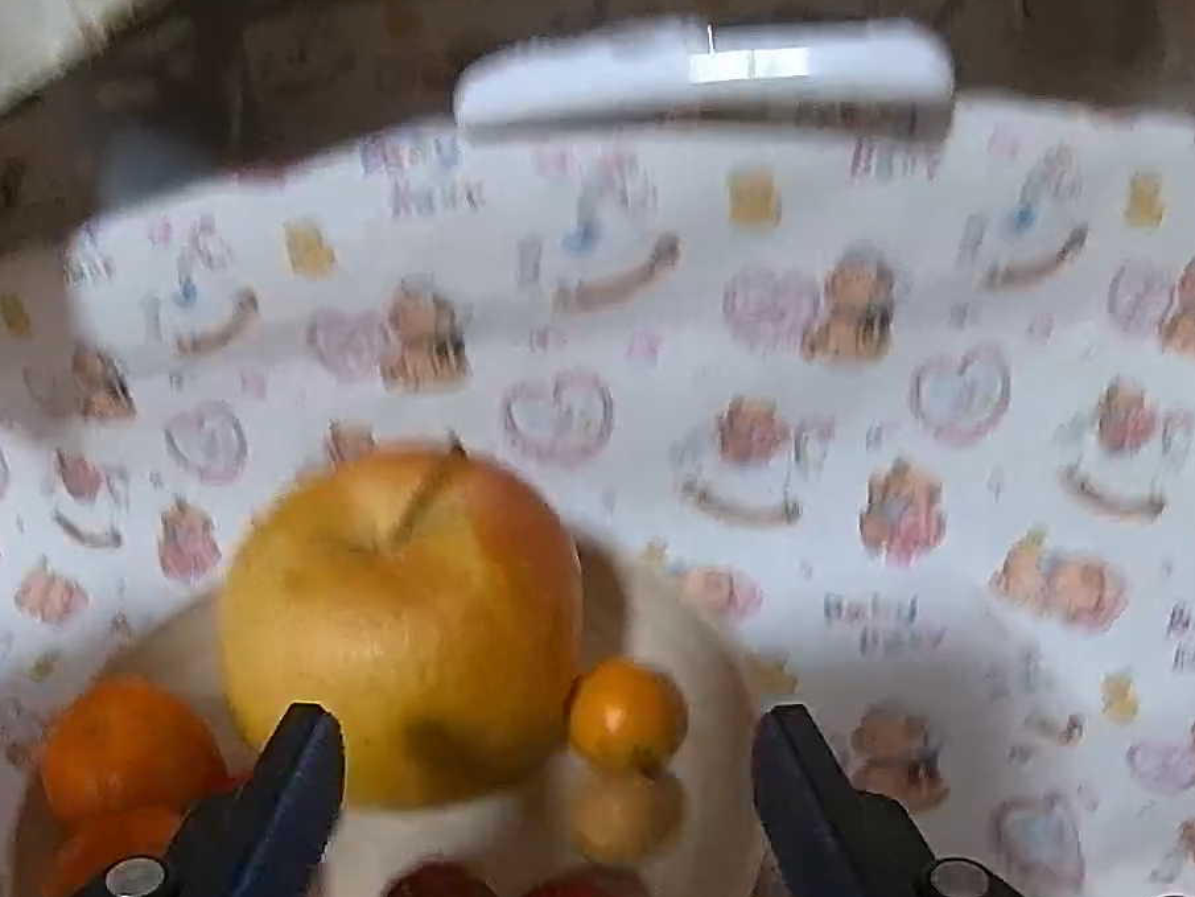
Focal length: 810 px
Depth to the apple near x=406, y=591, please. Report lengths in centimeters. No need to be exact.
The camera is 16cm from the apple near x=406, y=591.

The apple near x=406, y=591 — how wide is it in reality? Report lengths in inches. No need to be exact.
3in wide.

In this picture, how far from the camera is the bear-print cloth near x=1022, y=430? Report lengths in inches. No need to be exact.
I'd estimate 9in.

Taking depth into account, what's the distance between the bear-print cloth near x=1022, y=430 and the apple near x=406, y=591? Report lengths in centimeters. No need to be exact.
I'd say 20cm.

